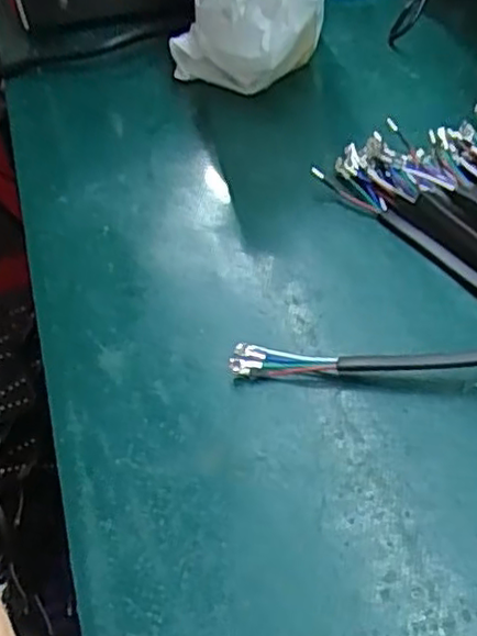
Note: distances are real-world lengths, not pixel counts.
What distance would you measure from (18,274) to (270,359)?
3.714 feet

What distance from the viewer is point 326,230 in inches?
16.07

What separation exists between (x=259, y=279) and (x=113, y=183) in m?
0.12

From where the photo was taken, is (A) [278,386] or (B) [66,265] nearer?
(A) [278,386]

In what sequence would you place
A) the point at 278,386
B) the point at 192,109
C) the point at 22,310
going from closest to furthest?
the point at 278,386, the point at 192,109, the point at 22,310

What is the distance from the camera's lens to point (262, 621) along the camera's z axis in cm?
25.0

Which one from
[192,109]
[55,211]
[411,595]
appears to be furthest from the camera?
[192,109]

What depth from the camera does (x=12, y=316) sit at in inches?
31.00

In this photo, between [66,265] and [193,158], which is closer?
[66,265]

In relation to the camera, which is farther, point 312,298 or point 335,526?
point 312,298

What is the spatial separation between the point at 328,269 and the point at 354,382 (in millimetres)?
82

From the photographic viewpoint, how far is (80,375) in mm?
342

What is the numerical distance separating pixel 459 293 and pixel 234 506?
6.53 inches

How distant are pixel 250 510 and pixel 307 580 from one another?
4.0 centimetres

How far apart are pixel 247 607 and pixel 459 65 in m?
0.44

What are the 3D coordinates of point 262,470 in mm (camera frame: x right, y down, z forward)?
(10, 67, 299)

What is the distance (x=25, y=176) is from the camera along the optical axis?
0.46 meters

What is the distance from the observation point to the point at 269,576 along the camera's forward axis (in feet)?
0.86

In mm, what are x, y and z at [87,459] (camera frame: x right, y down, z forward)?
(-67, 63, 308)

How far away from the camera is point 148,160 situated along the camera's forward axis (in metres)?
0.46

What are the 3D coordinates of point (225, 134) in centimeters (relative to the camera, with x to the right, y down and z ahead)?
(-0.7, -12.0, 48.9)

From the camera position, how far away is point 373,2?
23.66 inches

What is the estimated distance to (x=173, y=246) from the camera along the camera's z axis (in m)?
0.41
